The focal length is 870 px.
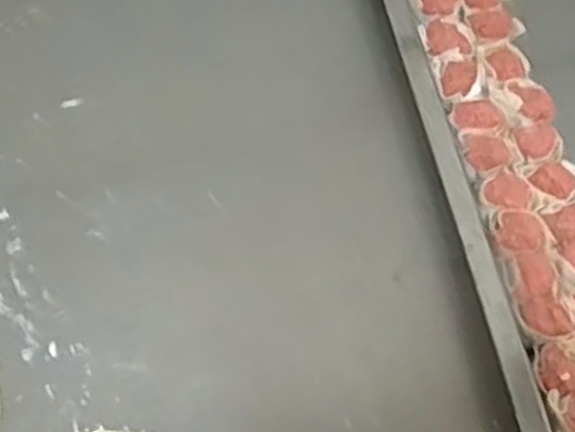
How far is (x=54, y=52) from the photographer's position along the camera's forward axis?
65.2cm

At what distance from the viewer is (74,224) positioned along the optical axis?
583 millimetres

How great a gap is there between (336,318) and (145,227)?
14.2 cm

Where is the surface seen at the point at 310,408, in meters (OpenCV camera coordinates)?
(0.014, 0.116, 0.521)

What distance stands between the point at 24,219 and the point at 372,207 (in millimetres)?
233

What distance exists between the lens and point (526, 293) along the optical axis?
0.511 metres

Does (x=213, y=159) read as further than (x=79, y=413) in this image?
Yes

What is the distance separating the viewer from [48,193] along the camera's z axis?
59.4 cm

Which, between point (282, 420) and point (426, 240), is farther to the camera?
point (426, 240)

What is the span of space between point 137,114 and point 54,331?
16.7cm

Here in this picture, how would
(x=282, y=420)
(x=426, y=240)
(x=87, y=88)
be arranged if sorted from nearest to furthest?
(x=282, y=420) → (x=426, y=240) → (x=87, y=88)

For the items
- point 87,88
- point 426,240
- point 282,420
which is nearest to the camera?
point 282,420

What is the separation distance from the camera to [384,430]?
1.686ft

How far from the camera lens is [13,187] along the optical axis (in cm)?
59.7

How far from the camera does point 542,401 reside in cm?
47.6

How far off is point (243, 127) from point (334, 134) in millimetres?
64

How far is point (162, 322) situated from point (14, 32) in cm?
26.6

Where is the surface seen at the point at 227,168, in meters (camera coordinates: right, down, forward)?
(-0.042, -0.032, 0.599)

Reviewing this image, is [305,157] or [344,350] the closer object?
[344,350]

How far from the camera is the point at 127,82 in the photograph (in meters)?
0.638

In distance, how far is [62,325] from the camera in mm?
552

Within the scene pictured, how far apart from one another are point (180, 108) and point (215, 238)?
0.362 feet

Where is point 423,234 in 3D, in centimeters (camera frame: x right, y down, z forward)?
(8.9, 1.3, 57.2)
